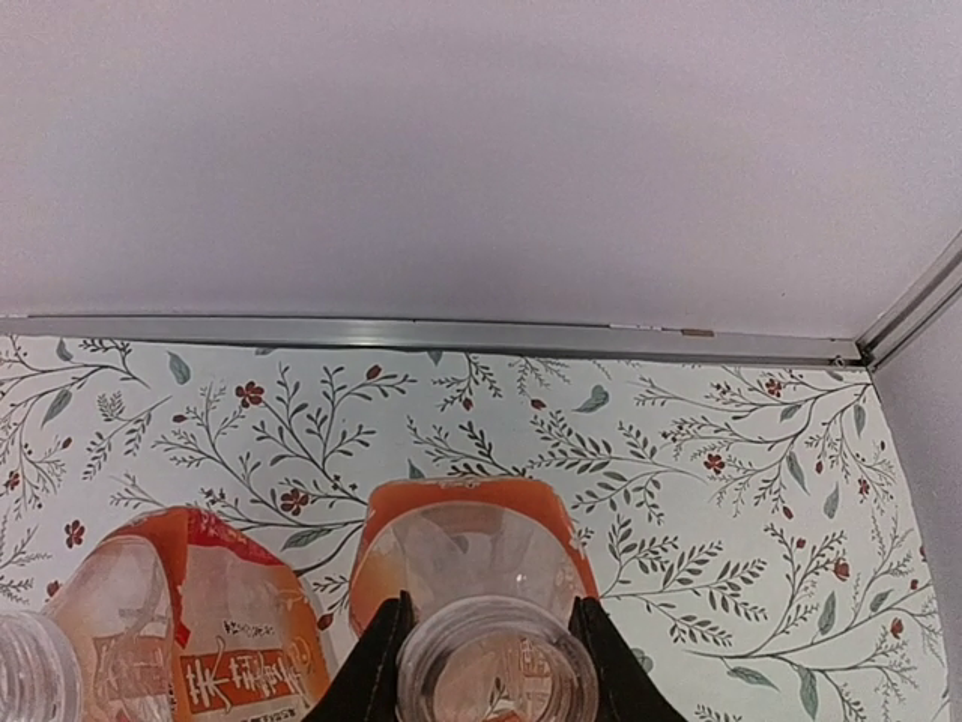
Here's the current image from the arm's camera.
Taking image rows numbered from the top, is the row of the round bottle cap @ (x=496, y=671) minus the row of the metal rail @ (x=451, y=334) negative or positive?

Positive

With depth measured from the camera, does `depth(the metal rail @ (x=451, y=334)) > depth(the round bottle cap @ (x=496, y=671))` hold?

Yes

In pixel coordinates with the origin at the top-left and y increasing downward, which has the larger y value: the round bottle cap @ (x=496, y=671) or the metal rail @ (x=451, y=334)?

The round bottle cap

